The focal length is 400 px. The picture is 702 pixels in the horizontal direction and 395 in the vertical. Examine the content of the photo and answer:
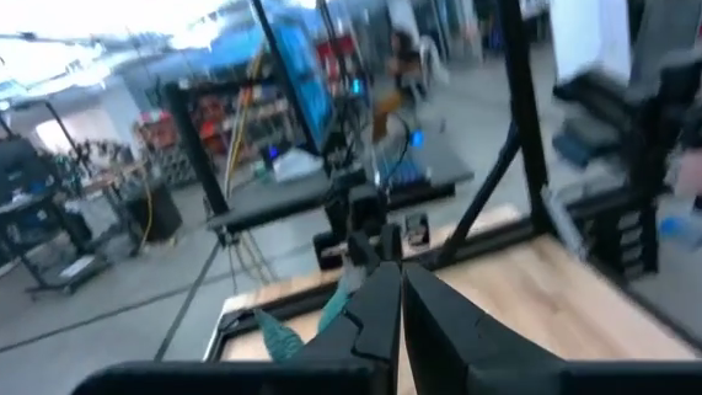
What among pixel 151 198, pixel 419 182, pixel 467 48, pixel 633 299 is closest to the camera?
pixel 633 299

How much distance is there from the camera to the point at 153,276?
319.0cm

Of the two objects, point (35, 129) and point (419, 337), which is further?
point (35, 129)

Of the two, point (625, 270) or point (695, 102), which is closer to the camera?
point (695, 102)

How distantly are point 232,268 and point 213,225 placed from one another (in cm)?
188.1

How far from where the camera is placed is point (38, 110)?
12.727ft

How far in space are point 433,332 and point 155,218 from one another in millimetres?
4024

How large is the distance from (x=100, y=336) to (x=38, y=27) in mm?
2771

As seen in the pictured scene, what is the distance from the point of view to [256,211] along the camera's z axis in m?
1.09

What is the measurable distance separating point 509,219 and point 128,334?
8.269 feet

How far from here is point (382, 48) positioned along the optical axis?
4377 millimetres

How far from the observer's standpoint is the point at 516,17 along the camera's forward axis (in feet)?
2.08

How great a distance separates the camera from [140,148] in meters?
4.35

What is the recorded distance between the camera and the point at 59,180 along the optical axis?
3.51 metres

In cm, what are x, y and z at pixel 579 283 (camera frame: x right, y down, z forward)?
(37.9, 14.2, 63.9)

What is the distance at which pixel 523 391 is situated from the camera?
0.04 metres

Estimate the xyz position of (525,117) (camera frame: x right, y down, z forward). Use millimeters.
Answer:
(311, -142, 702)

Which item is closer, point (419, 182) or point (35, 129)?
point (419, 182)

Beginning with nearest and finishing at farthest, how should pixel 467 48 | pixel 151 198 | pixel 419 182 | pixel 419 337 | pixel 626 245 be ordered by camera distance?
pixel 419 337 < pixel 626 245 < pixel 419 182 < pixel 151 198 < pixel 467 48

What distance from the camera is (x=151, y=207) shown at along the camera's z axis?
11.934 ft

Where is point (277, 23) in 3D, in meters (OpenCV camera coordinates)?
(-0.192, -0.453, 1.057)

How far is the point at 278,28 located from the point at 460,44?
4.08m

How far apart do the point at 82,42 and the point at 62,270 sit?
214.2 cm
